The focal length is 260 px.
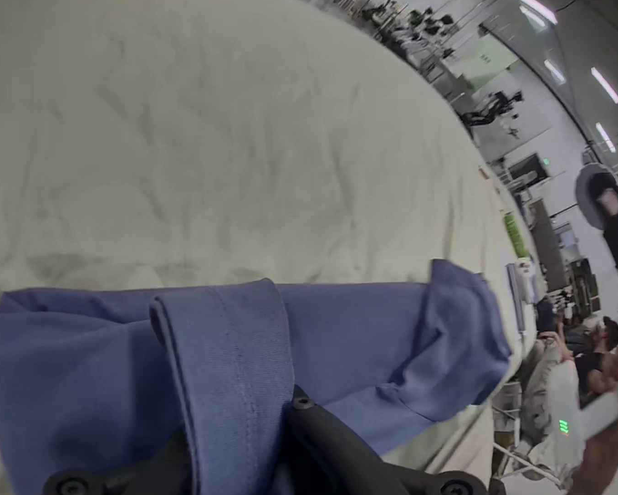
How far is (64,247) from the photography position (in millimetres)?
91

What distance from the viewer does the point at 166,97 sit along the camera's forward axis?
16.0 centimetres

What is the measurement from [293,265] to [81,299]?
12.9cm

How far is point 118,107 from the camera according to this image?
133mm

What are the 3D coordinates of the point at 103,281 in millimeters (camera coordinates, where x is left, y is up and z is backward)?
(102, -15, -100)

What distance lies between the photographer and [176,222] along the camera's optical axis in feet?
0.44

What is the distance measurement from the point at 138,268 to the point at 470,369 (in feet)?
0.92

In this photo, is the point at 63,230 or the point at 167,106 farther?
the point at 167,106

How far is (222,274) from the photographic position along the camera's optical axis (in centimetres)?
13.9

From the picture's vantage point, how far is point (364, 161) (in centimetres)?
27.4

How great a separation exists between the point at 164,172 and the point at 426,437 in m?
0.33

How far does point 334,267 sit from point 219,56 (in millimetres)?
244

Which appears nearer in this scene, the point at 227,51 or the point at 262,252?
the point at 262,252

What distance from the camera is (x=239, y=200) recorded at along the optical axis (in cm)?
16.4

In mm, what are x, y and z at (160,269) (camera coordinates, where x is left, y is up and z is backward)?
(78, -10, -120)

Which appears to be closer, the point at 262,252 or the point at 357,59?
the point at 262,252

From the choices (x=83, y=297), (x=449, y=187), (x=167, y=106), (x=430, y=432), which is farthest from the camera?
(x=449, y=187)

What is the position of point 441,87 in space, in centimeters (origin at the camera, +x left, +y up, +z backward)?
(-312.3, 364.2, -474.0)

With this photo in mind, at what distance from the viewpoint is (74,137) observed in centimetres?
10.8

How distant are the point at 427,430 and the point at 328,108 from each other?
365 mm

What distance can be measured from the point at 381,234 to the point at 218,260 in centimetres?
15.8

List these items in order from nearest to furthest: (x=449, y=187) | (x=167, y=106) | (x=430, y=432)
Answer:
(x=167, y=106) < (x=430, y=432) < (x=449, y=187)

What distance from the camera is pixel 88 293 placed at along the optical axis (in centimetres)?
9.4
